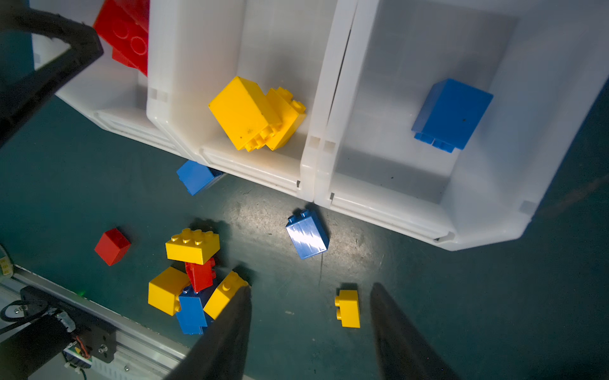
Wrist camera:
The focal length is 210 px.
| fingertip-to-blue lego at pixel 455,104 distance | 15.6 centimeters |
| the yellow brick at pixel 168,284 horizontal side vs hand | left |
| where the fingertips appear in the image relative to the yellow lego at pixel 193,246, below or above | below |
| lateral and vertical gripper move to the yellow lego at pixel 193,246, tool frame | 12.2 centimeters to the left and 8.5 centimeters down |
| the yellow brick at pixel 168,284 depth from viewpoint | 26.9 centimeters |
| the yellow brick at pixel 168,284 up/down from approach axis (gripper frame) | 14.7 centimeters down |
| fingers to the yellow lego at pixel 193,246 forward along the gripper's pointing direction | 12.0 centimeters |
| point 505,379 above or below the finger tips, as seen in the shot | below |
